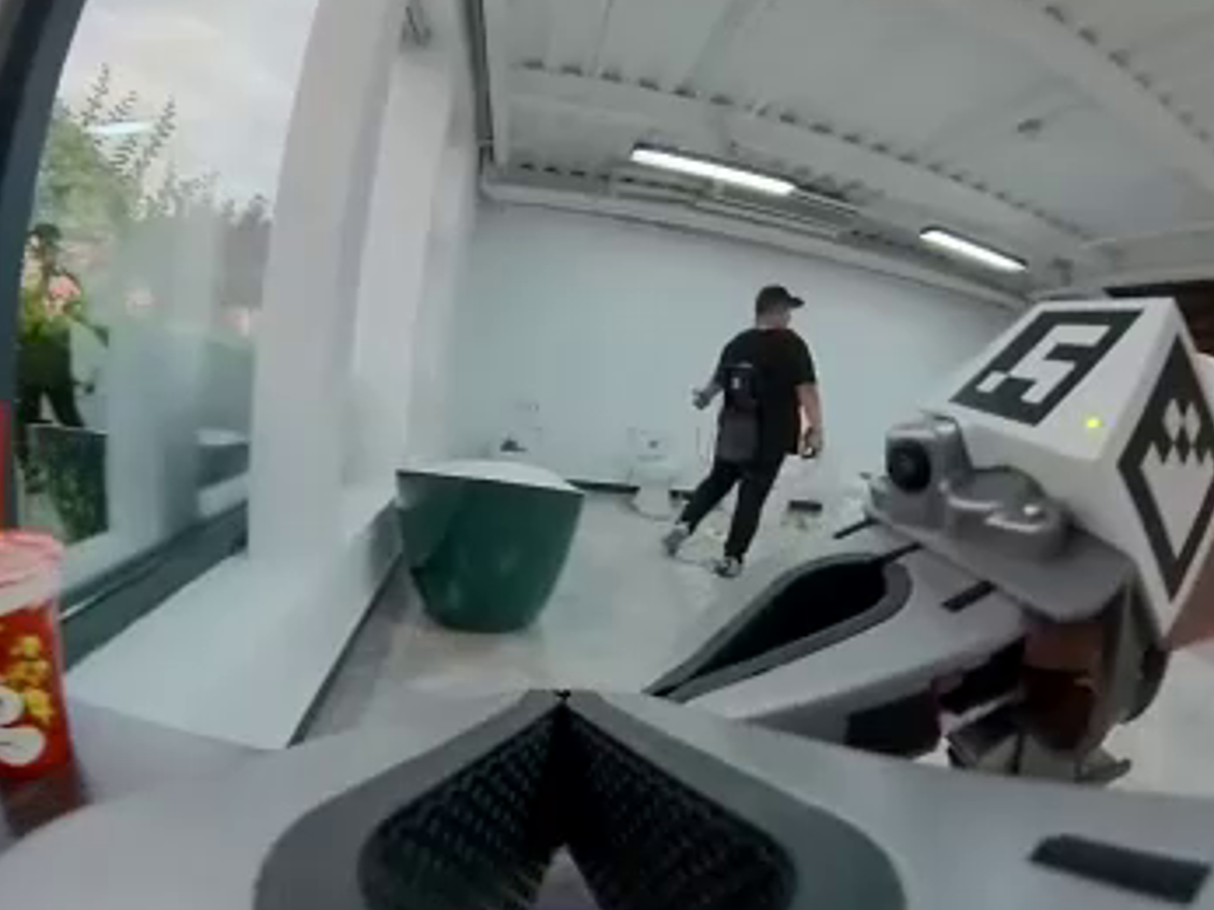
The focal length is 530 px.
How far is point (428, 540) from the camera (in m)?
1.910
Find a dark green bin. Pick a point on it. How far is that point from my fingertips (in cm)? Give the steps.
Where the fingertips would meet: pixel (596, 686), depth: about 11.0 cm
Dark green bin: pixel (491, 544), depth: about 186.9 cm
Ahead = object depth - fingertip depth = 186.9 - 11.0 = 175.9 cm
Right of the fingertips: about -25.4 cm
Down from the fingertips: about 31.0 cm
Distance = sqrt(ahead^2 + right^2 + down^2) = sqrt(175.9^2 + (-25.4)^2 + 31.0^2) = 180.4 cm
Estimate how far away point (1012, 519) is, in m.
0.116
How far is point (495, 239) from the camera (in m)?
4.170
